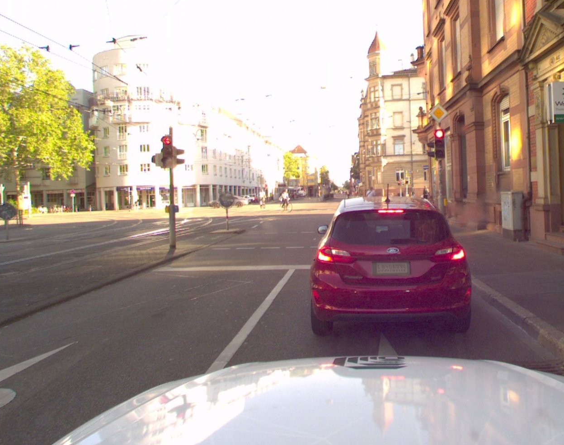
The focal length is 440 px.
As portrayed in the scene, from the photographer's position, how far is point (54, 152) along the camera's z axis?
6881cm

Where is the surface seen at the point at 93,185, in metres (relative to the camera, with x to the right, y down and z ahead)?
(-29.40, -6.31, 77.55)

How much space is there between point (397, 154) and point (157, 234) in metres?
48.6

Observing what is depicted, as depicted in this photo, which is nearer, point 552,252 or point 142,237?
point 552,252

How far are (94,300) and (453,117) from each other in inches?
550

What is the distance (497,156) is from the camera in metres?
12.5

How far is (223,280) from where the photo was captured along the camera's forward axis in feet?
26.8

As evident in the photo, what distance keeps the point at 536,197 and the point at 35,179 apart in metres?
80.8

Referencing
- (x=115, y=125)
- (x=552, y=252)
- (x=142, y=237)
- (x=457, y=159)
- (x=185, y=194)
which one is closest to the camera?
(x=552, y=252)

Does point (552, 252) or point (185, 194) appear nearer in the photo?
point (552, 252)

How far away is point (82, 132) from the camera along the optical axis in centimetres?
7555

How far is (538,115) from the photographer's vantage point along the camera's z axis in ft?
30.2

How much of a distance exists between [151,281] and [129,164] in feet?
205

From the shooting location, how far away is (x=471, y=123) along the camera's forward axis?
1351 centimetres

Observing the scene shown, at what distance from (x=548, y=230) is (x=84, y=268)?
9988 millimetres

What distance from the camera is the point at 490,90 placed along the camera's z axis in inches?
491

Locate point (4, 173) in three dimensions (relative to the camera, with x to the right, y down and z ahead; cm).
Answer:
(-4268, -803, 7858)

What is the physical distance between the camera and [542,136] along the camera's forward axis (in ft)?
29.7

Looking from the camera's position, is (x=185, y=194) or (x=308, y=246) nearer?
(x=308, y=246)

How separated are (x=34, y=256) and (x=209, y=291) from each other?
24.8 feet

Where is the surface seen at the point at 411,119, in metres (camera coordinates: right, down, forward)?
(18.40, -14.38, 59.11)

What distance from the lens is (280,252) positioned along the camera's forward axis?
11.4 meters

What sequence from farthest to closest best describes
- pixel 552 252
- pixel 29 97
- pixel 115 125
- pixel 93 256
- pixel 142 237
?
1. pixel 115 125
2. pixel 29 97
3. pixel 142 237
4. pixel 93 256
5. pixel 552 252
